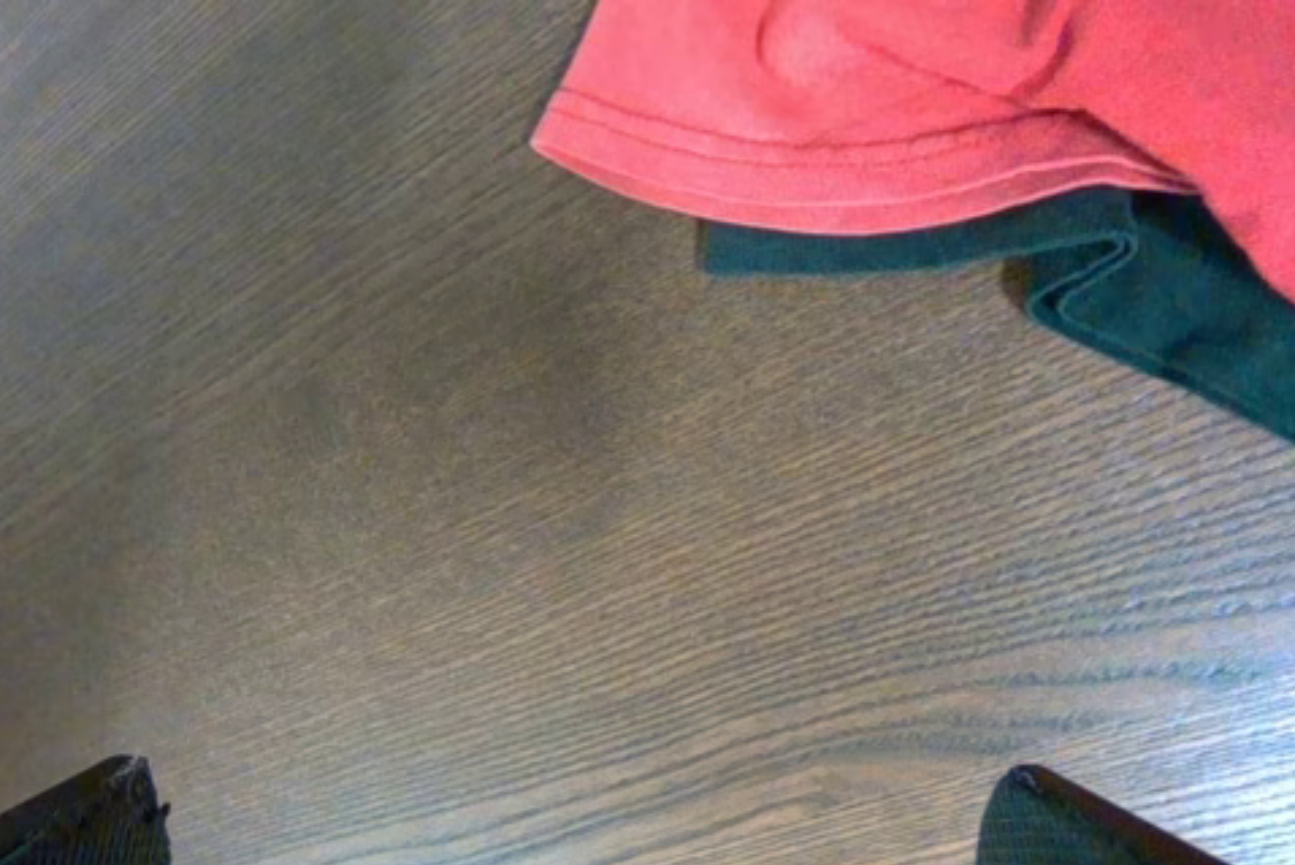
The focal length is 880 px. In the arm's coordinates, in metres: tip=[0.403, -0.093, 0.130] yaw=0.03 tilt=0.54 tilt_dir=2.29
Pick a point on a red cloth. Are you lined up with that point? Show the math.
Red cloth: pixel (830, 117)
Where the gripper would land: (769, 612)
Error right in the picture ≈ 0.015 m
Error up in the picture ≈ 0.120 m
Picture right, in the arm's axes = (cos(yaw), sin(yaw)) = (cos(0.03), sin(0.03)) = (1.000, 0.030)
Picture up, in the arm's axes = (-sin(yaw), cos(yaw)) = (-0.030, 1.000)
Move = error right * picture right + error up * picture up = 0.015 * (1.000, 0.030) + 0.120 * (-0.030, 1.000) = (0.011, 0.120) m
Goal = tip + move = (0.403, -0.093) + (0.011, 0.120) = (0.414, 0.027) m
Distance to move = sqrt(0.011^2 + 0.120^2) = 0.121 m
Lined up (within 0.02 m)? 0.121 >= 0.02, so no
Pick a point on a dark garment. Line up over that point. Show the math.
Dark garment: pixel (1150, 288)
Where the gripper would land: (769, 612)
Error right in the picture ≈ 0.081 m
Error up in the picture ≈ 0.076 m
Picture right, in the arm's axes = (cos(yaw), sin(yaw)) = (cos(0.03), sin(0.03)) = (1.000, 0.030)
Picture up, in the arm's axes = (-sin(yaw), cos(yaw)) = (-0.030, 1.000)
Move = error right * picture right + error up * picture up = 0.081 * (1.000, 0.030) + 0.076 * (-0.030, 1.000) = (0.079, 0.078) m
Goal = tip + move = (0.403, -0.093) + (0.079, 0.078) = (0.482, -0.015) m
Distance to move = sqrt(0.079^2 + 0.078^2) = 0.111 m
Already lined up (within 0.02 m)? 0.111 >= 0.02, so no
